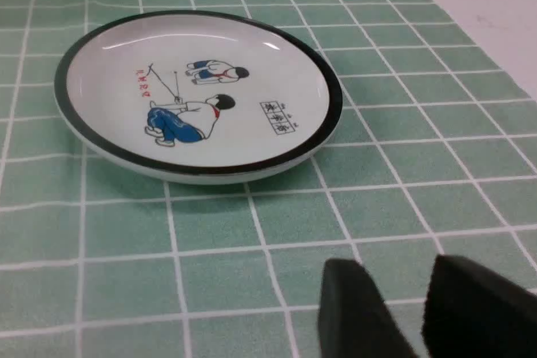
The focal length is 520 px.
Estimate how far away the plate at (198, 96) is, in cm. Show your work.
Physical span ≈ 18.5 cm
Edges: (55, 97), (341, 97)
Apparent span = 341 - 55 = 286 px
Depth = focal length × physical span / apparent span = 520 × 18.5 / 286 = 33.6 cm
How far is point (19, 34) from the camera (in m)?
0.421
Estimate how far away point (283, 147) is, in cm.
32.3
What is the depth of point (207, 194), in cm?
30.3
